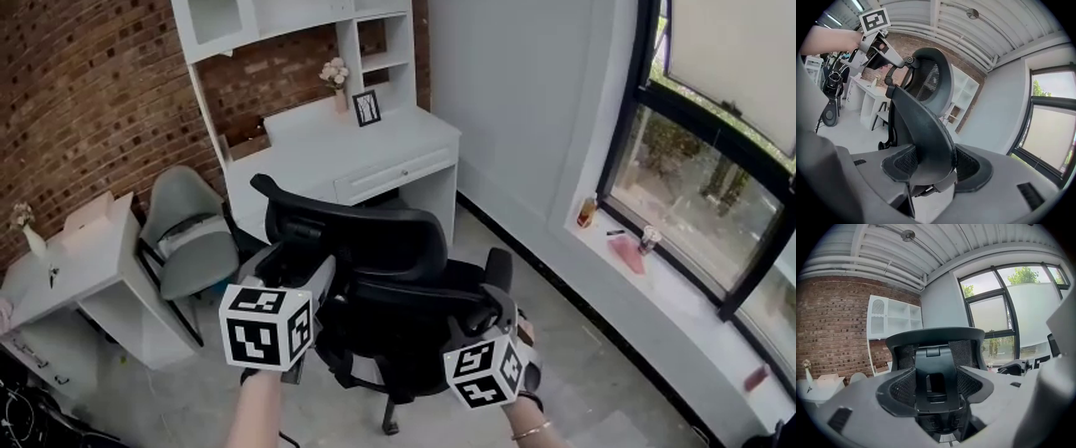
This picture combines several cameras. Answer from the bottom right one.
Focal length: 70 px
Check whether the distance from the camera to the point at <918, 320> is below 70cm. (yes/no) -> No.
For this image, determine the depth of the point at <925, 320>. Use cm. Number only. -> 181.4
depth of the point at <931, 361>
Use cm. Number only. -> 9.5
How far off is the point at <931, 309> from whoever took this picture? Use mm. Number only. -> 1649
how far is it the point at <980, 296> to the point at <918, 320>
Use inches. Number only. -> 56.2
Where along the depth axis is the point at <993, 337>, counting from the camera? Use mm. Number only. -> 1065
